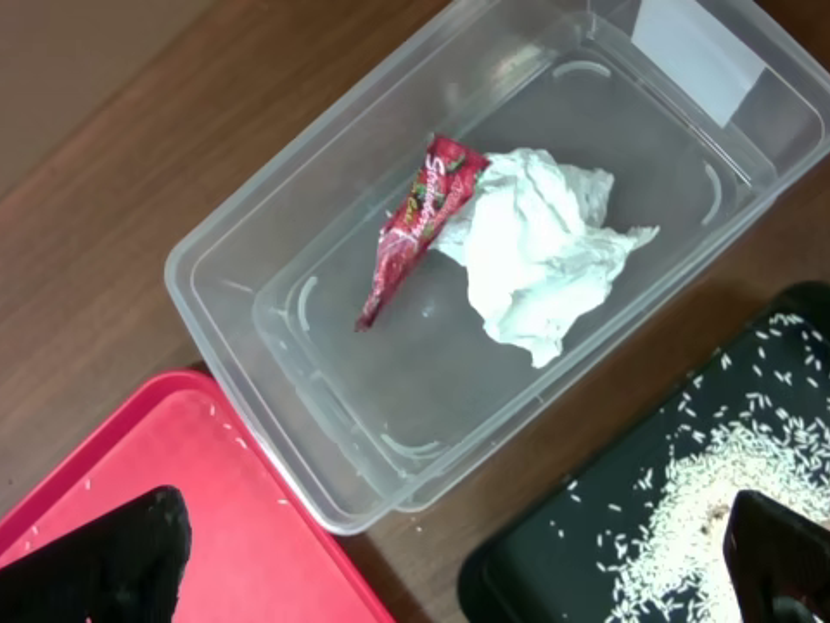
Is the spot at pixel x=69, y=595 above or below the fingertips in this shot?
In the shot, the spot at pixel x=69, y=595 is below the fingertips.
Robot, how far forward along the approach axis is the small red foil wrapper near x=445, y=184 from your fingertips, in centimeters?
28.5 cm ahead.
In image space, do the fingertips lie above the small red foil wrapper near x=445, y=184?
No.
